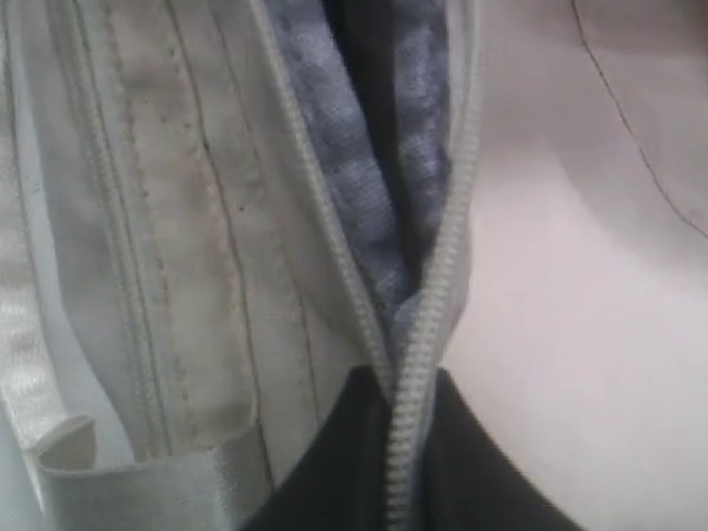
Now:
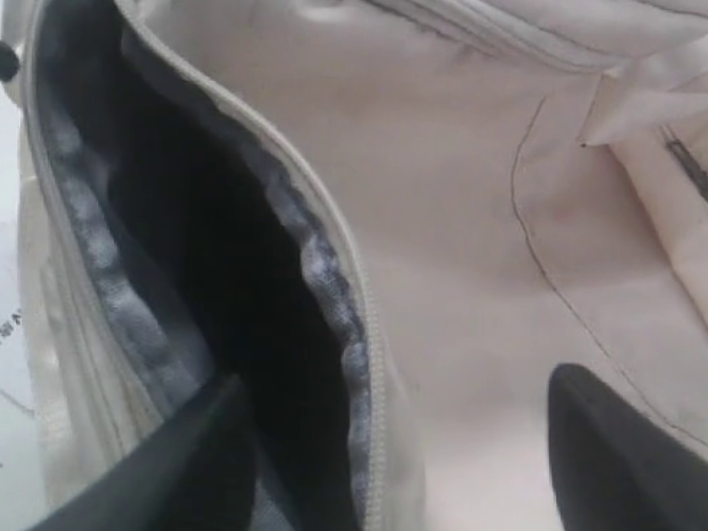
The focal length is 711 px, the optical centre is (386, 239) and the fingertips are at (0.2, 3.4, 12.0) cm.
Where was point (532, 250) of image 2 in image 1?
out of view
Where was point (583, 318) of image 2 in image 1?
[611, 86]
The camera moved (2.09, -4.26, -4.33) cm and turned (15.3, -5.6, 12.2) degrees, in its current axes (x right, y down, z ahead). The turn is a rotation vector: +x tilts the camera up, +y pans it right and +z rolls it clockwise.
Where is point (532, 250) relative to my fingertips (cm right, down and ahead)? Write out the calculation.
Same point in image 1: out of view, so can't triangulate
Estimated depth ~ 35.5 cm
Right of the camera = (x - centre x) * depth / focal length = (532 - 386) * 35.5 / 711 = 7.3 cm
Down from the camera = (y - centre y) * depth / focal length = (250 - 239) * 35.5 / 711 = 0.5 cm
Offset = (right, down, depth) - fingertips = (7.3, 0.5, 35.5) - (0.2, 3.4, 12.0) = (7.1, -2.9, 23.5) cm
Would the fingertips close on that exact spot? no
